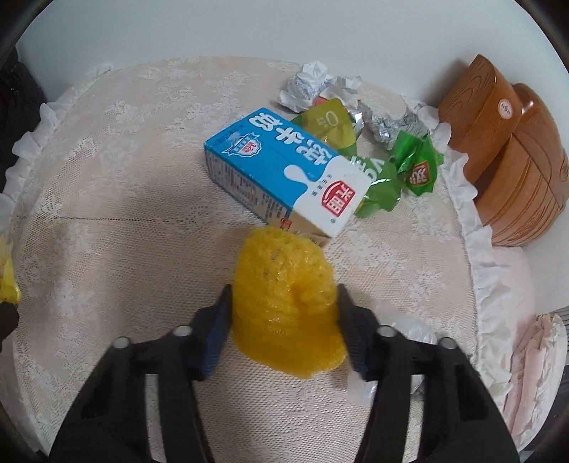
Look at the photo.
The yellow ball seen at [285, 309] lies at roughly nine centimetres from the camera.
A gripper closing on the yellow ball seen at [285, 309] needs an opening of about five centimetres.
